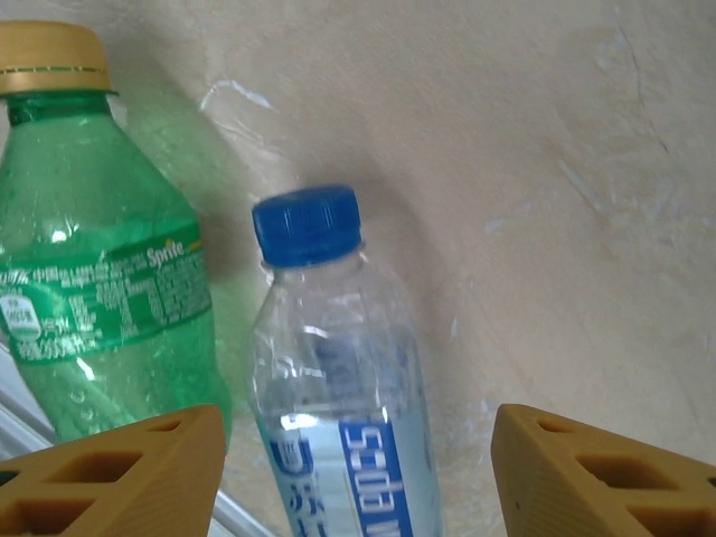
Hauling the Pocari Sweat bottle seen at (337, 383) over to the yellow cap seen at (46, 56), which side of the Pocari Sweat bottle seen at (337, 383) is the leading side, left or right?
left
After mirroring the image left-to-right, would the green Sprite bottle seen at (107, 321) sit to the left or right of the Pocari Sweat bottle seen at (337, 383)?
right
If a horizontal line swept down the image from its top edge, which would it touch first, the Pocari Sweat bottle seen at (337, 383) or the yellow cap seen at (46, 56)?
the yellow cap
